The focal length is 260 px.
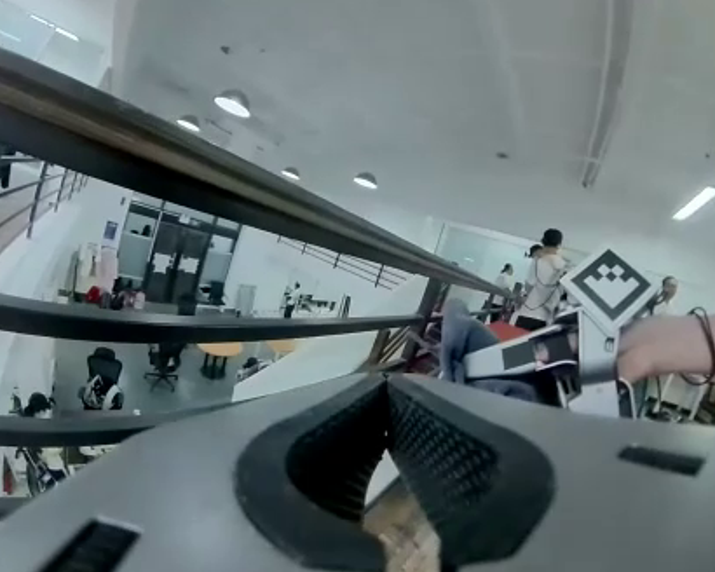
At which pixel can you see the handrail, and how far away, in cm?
(168, 152), 25.1 cm

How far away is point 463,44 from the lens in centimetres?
216.8

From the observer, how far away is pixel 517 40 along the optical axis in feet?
5.993

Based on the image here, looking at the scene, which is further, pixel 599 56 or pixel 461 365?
pixel 599 56

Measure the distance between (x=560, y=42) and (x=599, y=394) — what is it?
3.572 meters

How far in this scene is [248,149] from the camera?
6140 mm

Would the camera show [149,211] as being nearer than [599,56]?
No

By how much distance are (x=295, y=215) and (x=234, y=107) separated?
3.952 m

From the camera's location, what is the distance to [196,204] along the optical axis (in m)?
0.313

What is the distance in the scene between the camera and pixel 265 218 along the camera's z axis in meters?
0.396

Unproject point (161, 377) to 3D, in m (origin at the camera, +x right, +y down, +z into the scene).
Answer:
(-3.874, 1.915, 4.651)

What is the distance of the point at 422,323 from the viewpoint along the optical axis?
1.036m

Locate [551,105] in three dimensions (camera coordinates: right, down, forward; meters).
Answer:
(2.644, -2.395, 2.493)

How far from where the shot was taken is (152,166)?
0.810ft

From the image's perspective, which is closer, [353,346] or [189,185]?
[189,185]

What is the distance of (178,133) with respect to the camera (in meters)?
0.254

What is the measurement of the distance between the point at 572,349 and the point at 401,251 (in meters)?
0.565

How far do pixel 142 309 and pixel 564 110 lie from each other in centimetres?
1044.0
